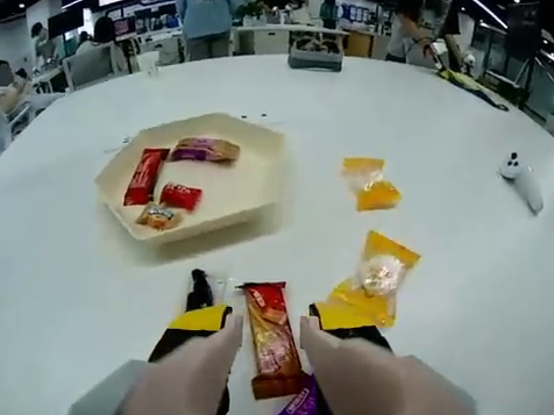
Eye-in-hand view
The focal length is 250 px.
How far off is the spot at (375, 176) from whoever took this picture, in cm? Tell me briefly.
From the lens, the spot at (375, 176) is about 25.0 centimetres away.
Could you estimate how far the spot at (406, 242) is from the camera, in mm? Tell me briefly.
The estimated depth of the spot at (406, 242) from the camera is 212 millimetres.
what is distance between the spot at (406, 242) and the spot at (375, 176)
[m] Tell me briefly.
The distance of the spot at (406, 242) from the spot at (375, 176) is about 0.080 metres.
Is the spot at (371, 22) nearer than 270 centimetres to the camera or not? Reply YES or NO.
NO
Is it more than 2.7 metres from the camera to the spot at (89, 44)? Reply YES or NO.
NO
